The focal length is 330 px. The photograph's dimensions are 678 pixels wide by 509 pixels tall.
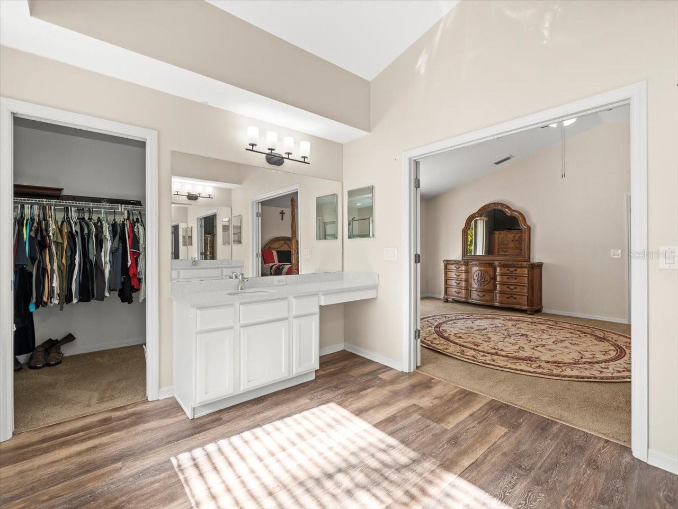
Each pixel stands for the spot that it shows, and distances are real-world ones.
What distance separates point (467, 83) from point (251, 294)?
2.48 m

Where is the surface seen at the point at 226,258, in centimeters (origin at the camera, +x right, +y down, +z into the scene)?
(-104, 3, 304)

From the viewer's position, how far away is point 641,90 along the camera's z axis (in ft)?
5.97

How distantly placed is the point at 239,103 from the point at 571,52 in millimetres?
2455

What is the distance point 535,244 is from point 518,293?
104cm

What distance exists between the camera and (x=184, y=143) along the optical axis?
2.70m

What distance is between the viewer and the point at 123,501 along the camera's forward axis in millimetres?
1557

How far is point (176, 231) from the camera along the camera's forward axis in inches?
105

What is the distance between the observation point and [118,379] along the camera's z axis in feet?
9.79

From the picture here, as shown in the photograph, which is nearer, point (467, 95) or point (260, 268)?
point (467, 95)

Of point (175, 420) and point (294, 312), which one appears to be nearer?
point (175, 420)

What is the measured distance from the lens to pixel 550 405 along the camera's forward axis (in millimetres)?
2494

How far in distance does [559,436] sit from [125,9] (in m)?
3.89

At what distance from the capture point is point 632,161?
73.3 inches

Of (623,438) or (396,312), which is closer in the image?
(623,438)

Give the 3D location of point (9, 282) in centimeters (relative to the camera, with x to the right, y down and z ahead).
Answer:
(-206, 18, 204)

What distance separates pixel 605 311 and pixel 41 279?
7497mm

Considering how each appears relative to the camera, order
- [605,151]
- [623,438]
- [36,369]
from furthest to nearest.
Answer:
1. [605,151]
2. [36,369]
3. [623,438]

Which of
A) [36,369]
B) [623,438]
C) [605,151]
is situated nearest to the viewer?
[623,438]

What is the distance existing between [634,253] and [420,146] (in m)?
1.77

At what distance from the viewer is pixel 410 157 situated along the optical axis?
3096 millimetres

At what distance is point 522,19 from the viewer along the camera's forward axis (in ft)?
7.66

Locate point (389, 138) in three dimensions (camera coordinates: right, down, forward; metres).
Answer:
(0.51, -1.18, 3.32)
